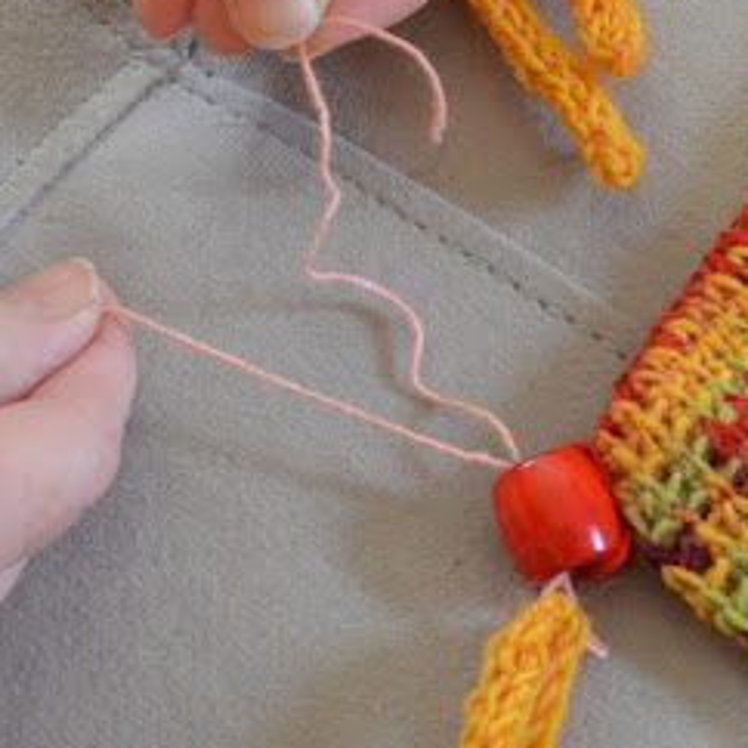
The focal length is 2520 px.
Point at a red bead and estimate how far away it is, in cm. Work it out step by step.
Location: (561, 517)
Edges: (523, 462), (601, 576)
Apparent size = √((601 − 523)² + (576 − 462)²) = 138 px
Physical size ≈ 2.1 cm
Depth = focal length × physical size / apparent size = 2520 × 2.1 / 138 = 38.3 cm
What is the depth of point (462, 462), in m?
0.398
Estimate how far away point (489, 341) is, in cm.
40.5
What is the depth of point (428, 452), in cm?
39.8
